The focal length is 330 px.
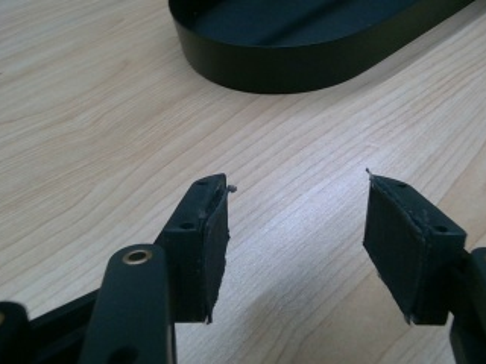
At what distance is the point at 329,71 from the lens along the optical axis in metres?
0.185

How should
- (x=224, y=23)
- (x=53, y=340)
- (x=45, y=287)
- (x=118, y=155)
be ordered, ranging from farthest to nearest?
(x=224, y=23)
(x=118, y=155)
(x=45, y=287)
(x=53, y=340)

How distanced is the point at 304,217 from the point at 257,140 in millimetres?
53

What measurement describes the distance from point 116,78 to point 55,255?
12.8 centimetres

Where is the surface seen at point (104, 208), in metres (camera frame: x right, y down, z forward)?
(-0.066, 0.013, 0.161)

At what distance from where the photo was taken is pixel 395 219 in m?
0.080

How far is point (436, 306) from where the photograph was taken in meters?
0.071

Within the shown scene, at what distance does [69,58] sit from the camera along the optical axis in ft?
0.819

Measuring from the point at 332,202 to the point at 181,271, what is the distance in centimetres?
9.0

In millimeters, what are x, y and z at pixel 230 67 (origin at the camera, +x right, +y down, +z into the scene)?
(-7, -67, 191)

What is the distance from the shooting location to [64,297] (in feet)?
0.447

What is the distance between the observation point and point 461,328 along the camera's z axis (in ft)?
0.211

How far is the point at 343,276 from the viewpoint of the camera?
0.409ft

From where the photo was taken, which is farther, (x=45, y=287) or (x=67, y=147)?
(x=67, y=147)

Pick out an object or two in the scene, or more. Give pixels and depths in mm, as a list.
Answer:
- black oval tray (286, 69): 181 mm

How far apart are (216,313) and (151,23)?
23.6cm

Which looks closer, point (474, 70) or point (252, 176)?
point (252, 176)

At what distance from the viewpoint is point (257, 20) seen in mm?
244
